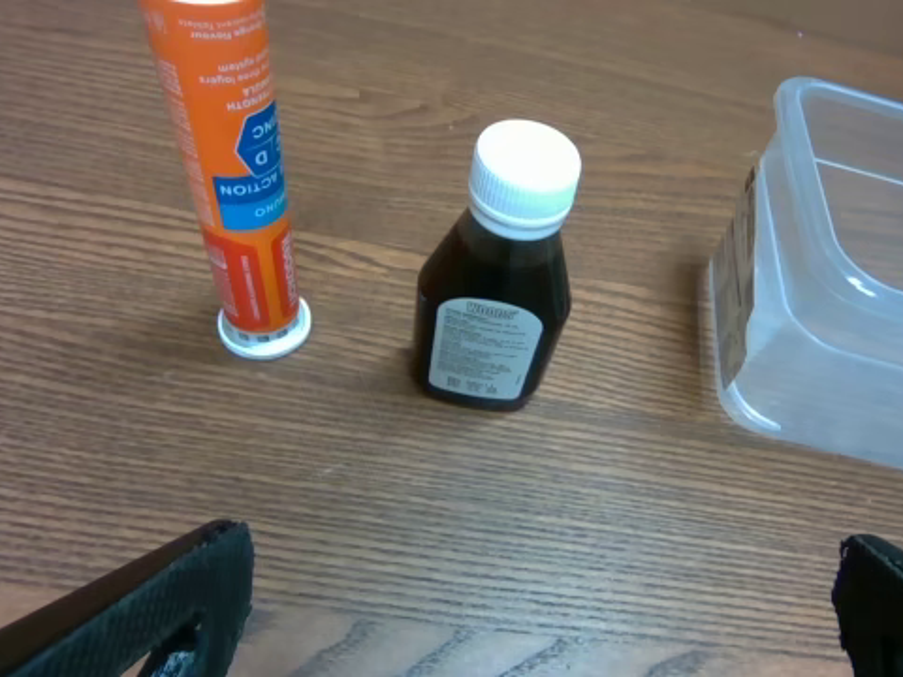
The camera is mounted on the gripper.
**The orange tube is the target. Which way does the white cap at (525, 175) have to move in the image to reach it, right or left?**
Left

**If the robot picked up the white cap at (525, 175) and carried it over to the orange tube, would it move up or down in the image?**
Up

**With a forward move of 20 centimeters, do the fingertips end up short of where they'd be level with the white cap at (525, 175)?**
No

